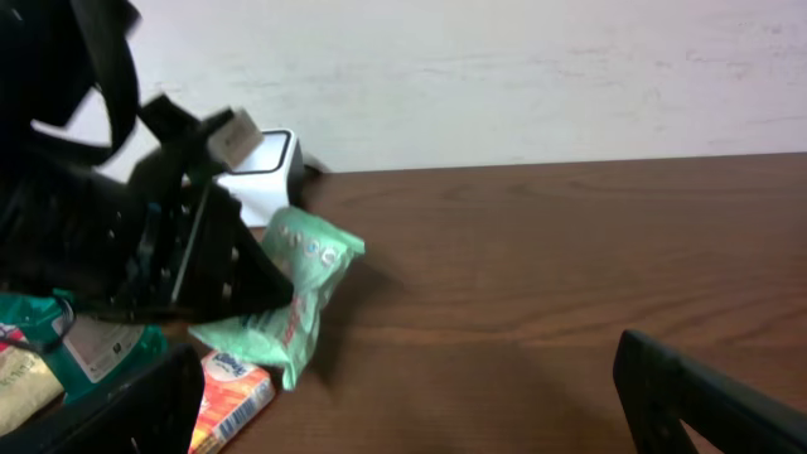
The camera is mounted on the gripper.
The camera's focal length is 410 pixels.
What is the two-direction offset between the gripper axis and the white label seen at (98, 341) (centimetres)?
19.6 cm left; 10.7 cm down
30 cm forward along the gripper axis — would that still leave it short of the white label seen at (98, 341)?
no
